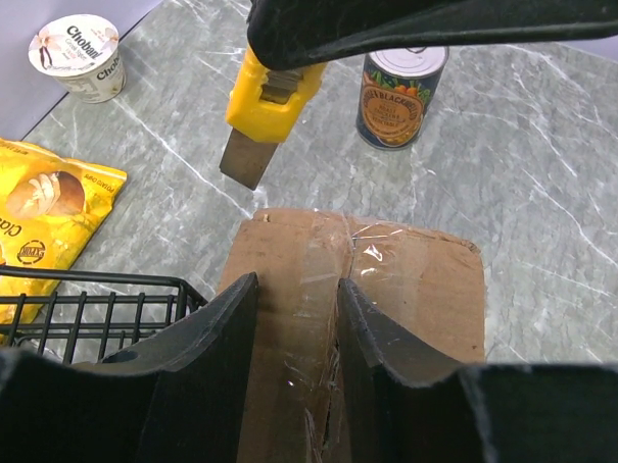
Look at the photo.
How far back from the lens is the can at (x=401, y=84)? Roughly is fine. Write numbers in words.
Answer:
Fourteen inches
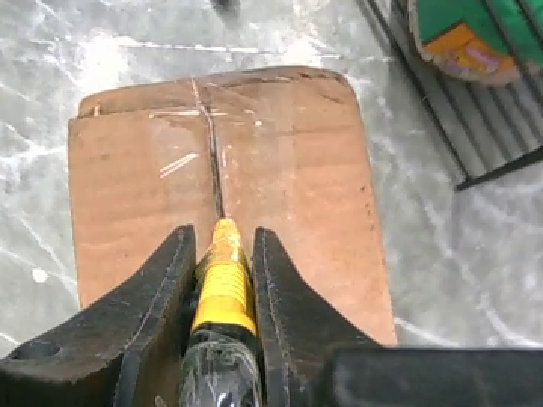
How far back from the lens is point (x=127, y=139)? Roughly is fine. Write numbers in words.
Answer:
Eight inches
